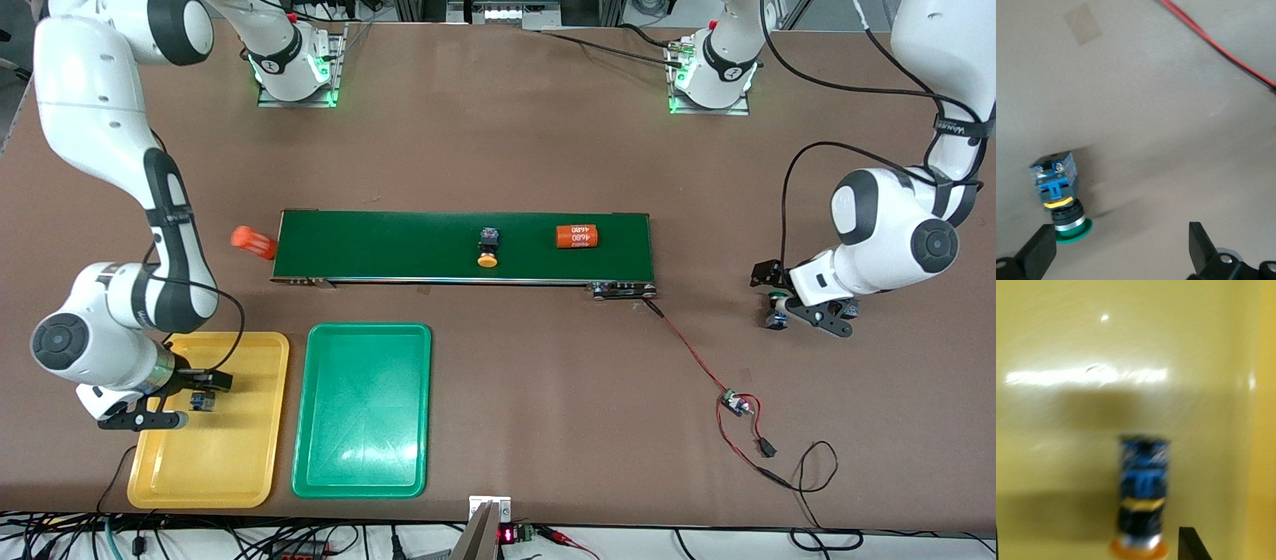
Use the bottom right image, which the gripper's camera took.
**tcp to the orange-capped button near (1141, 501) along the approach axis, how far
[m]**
0.010m

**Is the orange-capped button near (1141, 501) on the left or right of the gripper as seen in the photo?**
right

